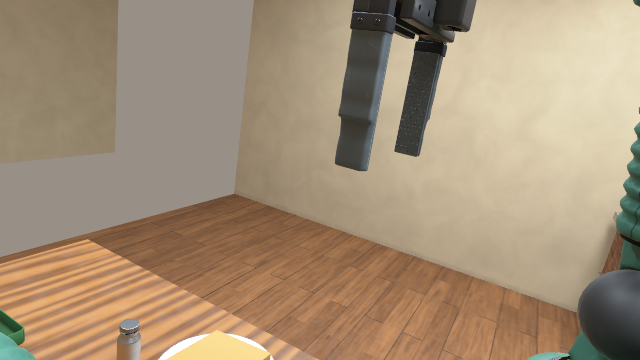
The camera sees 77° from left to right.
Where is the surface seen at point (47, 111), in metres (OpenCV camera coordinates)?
(-3.476, -0.874, 5.110)

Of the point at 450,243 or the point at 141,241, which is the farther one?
the point at 450,243

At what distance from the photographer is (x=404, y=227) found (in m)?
4.03

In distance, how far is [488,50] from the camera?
3.42 m

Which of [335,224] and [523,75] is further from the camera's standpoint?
[335,224]

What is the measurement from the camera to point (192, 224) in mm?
3947

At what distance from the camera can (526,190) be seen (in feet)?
11.30

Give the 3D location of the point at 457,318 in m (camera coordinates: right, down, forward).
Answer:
(1.038, 1.045, 3.024)

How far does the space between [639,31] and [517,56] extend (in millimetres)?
803

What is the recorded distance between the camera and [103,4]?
537.9cm

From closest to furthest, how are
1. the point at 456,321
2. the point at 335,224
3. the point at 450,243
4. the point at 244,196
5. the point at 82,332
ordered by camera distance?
1. the point at 82,332
2. the point at 456,321
3. the point at 450,243
4. the point at 335,224
5. the point at 244,196

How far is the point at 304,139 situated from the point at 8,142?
3.60 m

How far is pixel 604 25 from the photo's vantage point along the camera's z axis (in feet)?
9.90

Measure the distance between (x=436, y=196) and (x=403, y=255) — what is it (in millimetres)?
682

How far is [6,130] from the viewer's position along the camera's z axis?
4769mm

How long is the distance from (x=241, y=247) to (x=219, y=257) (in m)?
0.28

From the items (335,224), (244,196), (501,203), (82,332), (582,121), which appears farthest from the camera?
(244,196)

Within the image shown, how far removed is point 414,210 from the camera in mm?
3953

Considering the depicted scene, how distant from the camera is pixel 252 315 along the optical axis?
105.13 inches

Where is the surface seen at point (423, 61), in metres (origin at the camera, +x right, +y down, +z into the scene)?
(0.097, -0.111, 0.375)

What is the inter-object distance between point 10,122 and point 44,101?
46.1 centimetres

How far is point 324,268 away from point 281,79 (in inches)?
85.88

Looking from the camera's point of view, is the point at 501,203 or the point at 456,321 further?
the point at 501,203
